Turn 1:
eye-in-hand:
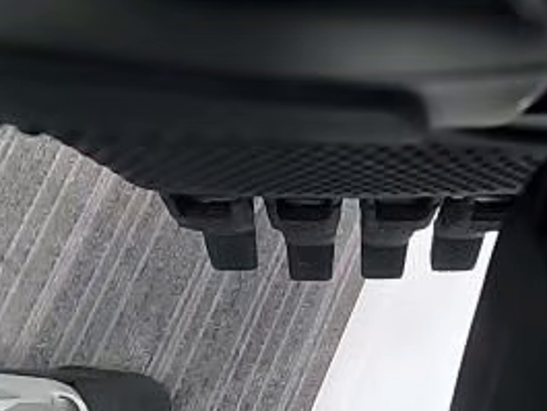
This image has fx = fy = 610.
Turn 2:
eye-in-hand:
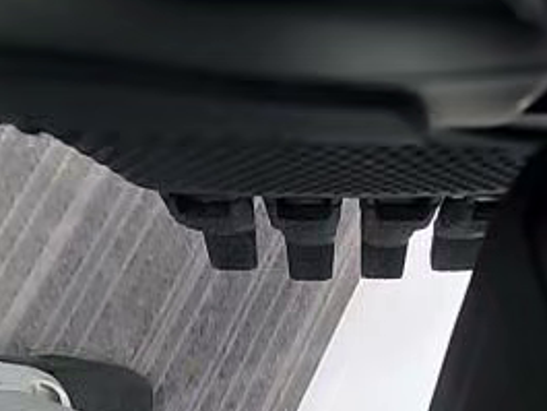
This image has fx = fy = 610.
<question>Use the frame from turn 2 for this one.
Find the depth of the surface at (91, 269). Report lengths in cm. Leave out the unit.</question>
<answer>62.8</answer>
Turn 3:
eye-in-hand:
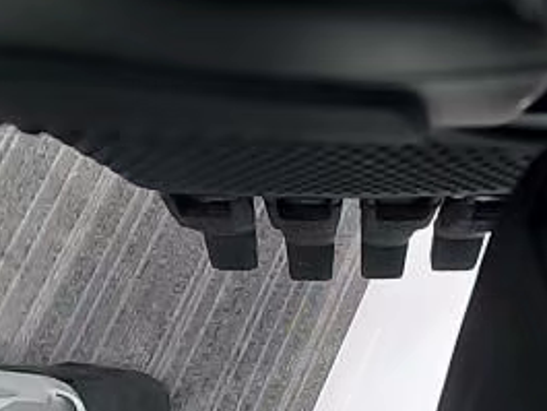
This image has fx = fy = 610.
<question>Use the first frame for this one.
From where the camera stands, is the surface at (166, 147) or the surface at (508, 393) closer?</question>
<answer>surface at (508, 393)</answer>
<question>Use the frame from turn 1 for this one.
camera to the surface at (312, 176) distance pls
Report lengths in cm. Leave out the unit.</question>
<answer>8.1</answer>
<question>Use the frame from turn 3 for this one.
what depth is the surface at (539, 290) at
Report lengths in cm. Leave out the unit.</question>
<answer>5.0</answer>
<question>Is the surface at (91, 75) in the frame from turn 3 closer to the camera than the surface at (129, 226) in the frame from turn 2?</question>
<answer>Yes.</answer>
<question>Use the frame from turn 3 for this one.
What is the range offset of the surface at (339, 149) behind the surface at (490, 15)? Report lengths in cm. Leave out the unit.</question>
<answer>2.3</answer>
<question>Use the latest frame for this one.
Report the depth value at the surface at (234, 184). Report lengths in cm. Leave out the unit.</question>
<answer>8.9</answer>
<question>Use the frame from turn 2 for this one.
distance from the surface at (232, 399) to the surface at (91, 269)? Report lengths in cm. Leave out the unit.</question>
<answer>19.1</answer>
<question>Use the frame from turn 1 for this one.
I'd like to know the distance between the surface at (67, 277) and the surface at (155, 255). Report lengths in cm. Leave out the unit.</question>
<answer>8.6</answer>
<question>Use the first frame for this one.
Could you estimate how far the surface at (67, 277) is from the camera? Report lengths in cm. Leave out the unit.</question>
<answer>62.1</answer>
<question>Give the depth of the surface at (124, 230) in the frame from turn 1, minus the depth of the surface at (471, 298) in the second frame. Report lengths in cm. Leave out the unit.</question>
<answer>58.5</answer>
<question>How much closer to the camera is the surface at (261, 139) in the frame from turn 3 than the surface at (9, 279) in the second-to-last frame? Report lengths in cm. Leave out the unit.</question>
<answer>53.3</answer>
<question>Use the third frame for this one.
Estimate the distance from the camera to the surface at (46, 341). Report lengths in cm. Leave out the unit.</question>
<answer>59.9</answer>
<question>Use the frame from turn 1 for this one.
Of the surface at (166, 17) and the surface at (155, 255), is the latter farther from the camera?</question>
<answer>Yes.</answer>
